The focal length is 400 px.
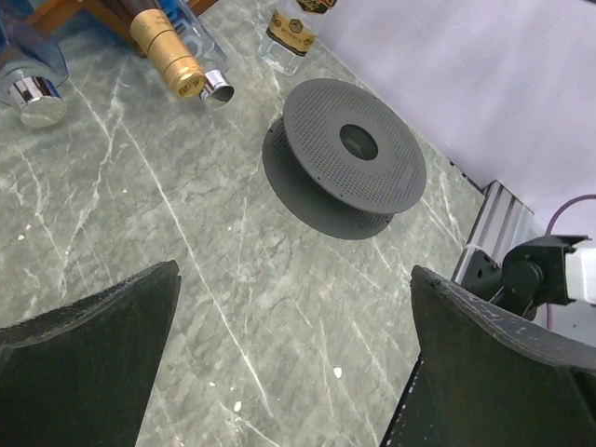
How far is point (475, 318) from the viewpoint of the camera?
0.092m

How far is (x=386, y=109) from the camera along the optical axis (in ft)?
1.769

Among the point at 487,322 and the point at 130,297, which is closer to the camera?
the point at 487,322

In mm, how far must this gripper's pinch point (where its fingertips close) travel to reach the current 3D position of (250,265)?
268

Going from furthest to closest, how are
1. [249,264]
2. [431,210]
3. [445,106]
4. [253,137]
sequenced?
[445,106] → [431,210] → [253,137] → [249,264]

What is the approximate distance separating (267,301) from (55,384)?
327mm

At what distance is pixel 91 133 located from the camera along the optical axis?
16.03 inches

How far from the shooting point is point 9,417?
0.220ft

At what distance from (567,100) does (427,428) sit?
19.82 inches

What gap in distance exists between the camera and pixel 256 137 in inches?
19.76

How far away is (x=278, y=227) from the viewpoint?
0.450m

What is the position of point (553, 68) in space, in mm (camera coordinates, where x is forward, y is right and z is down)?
(564, 369, -224)

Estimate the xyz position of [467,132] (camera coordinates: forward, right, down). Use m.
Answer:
(0.684, 0.292, -0.157)

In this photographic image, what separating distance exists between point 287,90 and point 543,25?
0.366m

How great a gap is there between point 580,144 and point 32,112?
703mm

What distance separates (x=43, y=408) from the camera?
7.5 cm

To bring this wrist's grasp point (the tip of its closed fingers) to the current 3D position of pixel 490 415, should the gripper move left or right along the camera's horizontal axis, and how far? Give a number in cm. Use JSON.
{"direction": "right", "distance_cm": 4.2}

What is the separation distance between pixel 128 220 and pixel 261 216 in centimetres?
13.5

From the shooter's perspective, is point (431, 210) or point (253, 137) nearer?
point (253, 137)

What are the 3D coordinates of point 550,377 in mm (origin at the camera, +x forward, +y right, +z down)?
(61, 40, 24)

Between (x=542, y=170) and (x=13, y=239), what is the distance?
0.725 metres

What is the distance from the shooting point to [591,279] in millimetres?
375

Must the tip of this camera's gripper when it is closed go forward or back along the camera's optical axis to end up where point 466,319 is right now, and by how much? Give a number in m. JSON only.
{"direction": "back", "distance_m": 0.054}

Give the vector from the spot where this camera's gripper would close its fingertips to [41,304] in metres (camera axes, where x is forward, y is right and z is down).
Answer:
(0.167, -0.198, 0.044)

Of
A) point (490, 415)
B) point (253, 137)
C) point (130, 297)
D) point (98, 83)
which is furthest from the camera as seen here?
point (253, 137)

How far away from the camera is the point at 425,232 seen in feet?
1.823

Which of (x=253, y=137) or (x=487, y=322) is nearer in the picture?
(x=487, y=322)
